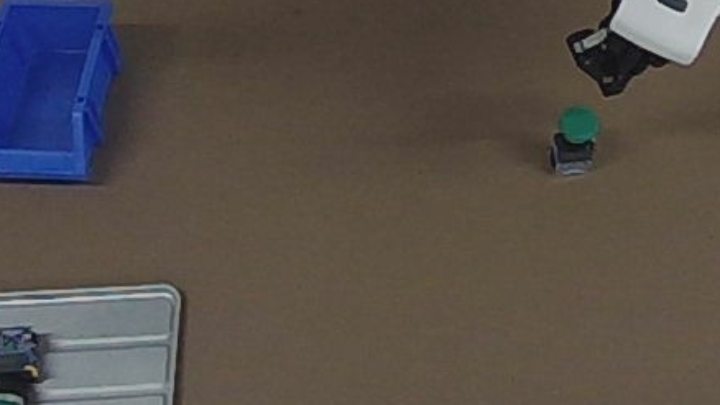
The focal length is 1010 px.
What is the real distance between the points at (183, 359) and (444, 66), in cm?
39.9
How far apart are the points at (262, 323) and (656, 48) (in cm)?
44.3
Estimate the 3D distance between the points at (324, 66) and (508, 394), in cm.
39.4
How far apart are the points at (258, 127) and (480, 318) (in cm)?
30.1
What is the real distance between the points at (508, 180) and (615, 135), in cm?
12.4
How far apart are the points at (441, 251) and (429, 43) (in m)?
0.248
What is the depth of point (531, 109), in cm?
105.3
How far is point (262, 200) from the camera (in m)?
0.988
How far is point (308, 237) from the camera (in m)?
0.963
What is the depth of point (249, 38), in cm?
110.1
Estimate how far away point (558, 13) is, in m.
1.131
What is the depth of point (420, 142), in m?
1.027
